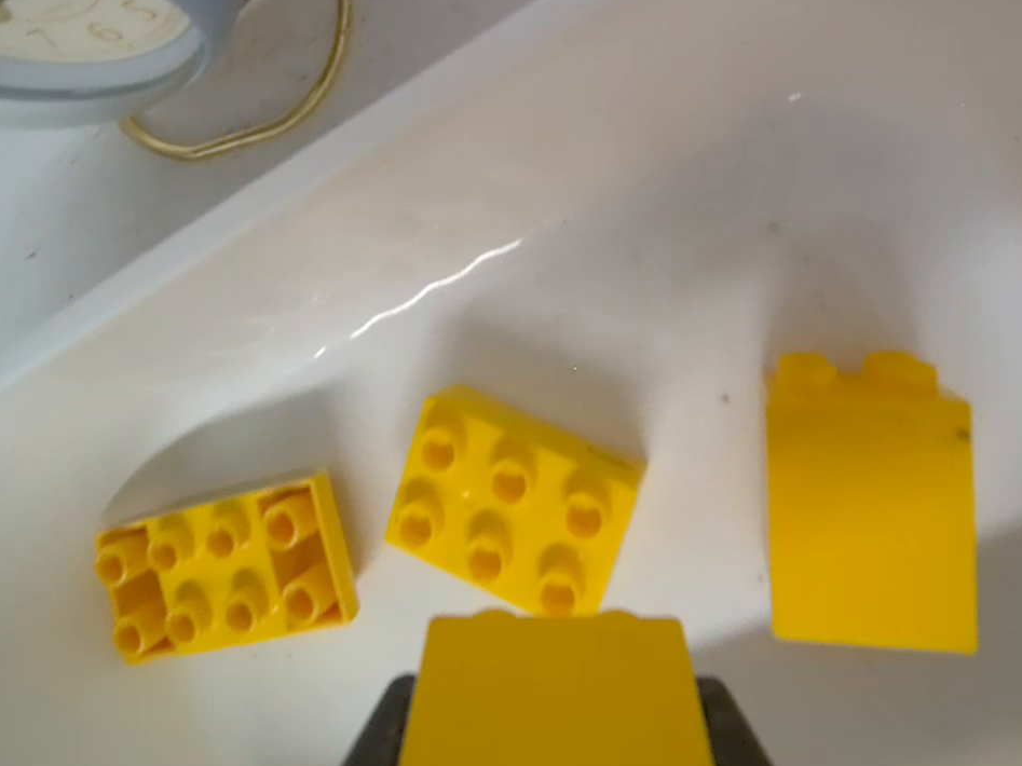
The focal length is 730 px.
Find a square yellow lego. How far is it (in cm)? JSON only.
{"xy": [515, 502], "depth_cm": 14.7}
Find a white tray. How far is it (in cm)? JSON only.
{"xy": [917, 106], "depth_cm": 13.7}
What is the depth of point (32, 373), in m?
0.124
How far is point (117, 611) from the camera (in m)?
0.175
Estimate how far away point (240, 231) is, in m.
0.110
